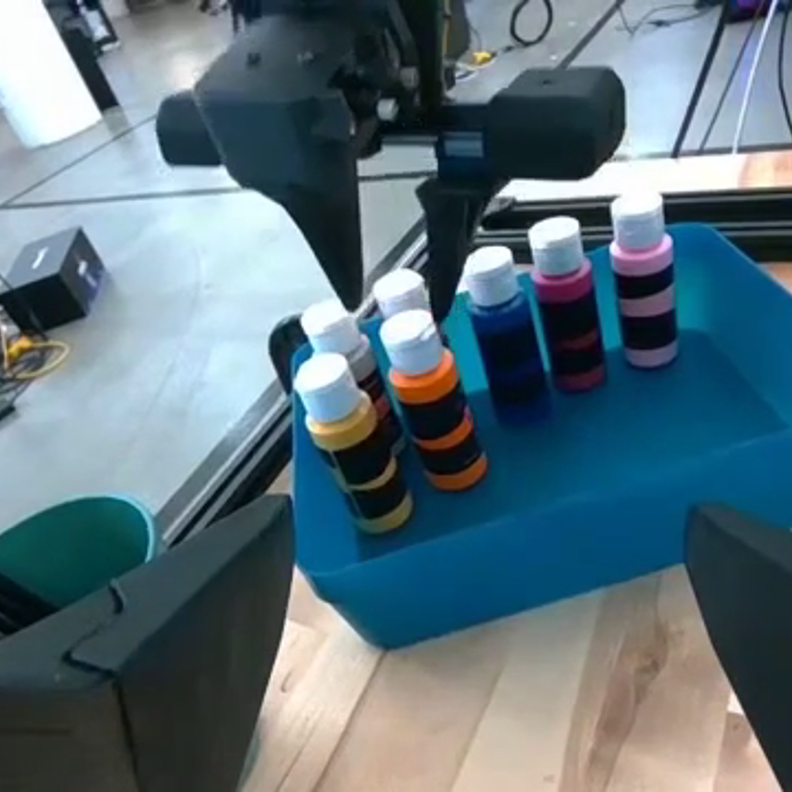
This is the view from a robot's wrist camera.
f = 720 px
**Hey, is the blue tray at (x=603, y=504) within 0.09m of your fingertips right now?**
No

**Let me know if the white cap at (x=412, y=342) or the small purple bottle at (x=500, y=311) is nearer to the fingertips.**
The white cap

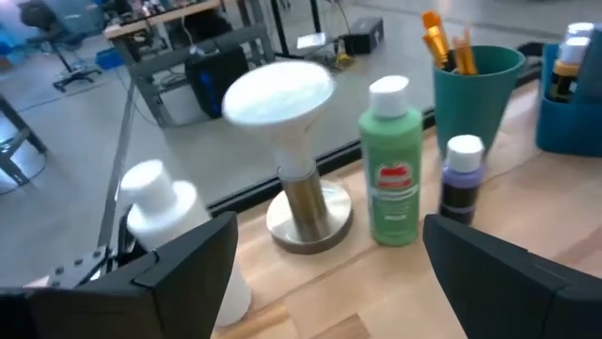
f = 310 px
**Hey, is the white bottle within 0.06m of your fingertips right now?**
No

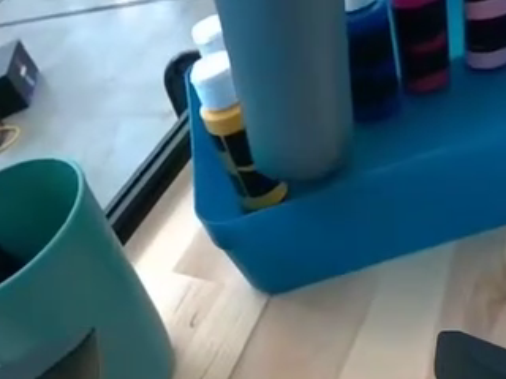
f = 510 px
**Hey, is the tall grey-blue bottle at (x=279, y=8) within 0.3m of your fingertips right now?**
Yes

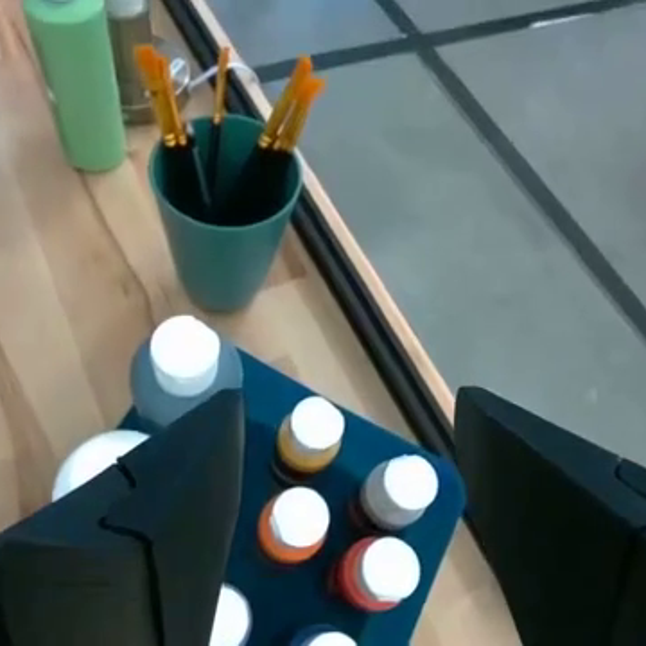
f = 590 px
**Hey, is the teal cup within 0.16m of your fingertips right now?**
No

